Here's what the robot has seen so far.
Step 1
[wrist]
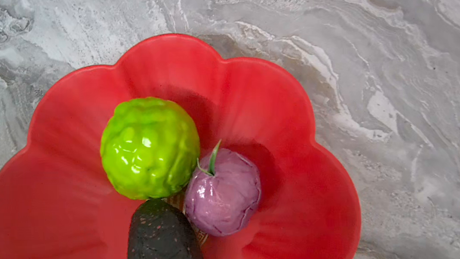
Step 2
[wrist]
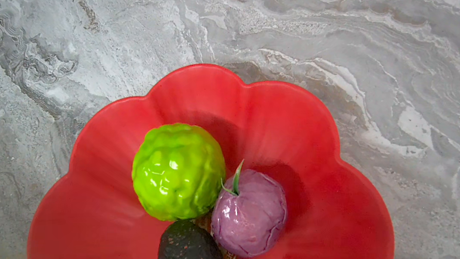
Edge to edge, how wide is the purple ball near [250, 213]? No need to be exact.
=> ~48 millimetres
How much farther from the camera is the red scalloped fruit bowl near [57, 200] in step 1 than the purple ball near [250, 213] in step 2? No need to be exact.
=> 46 millimetres
